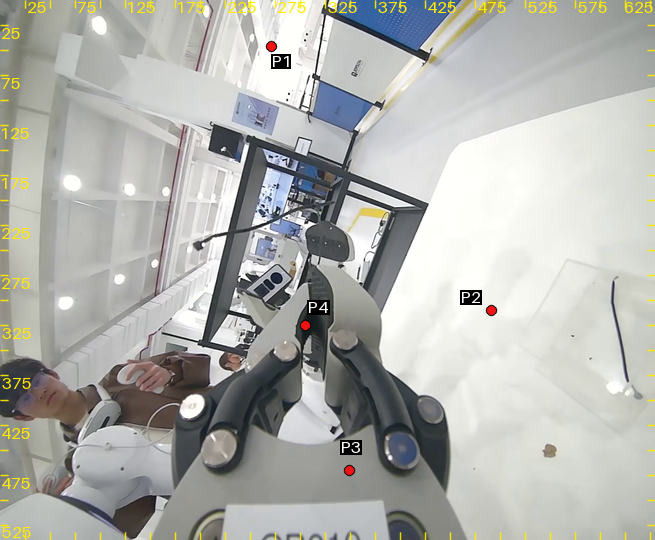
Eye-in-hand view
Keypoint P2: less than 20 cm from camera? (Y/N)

N.

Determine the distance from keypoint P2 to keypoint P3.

Approximately 33.7 cm.

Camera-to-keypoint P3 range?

Approximately 5.5 cm.

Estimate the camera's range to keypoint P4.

Approximately 10.5 cm.

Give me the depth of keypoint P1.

Approximately 437.4 cm.

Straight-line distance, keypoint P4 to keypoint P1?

Approximately 602.6 cm.

